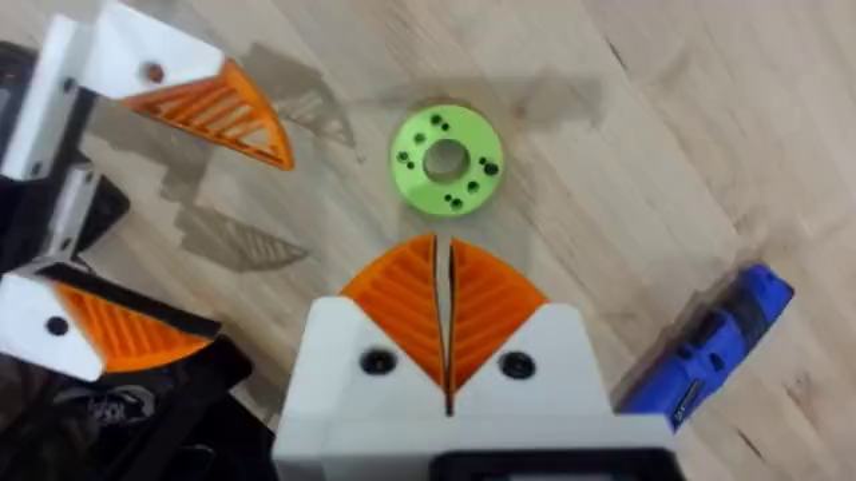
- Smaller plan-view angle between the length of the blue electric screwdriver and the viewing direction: 38 deg
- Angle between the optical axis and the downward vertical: 17 deg
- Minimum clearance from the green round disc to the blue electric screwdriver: 21.5 cm
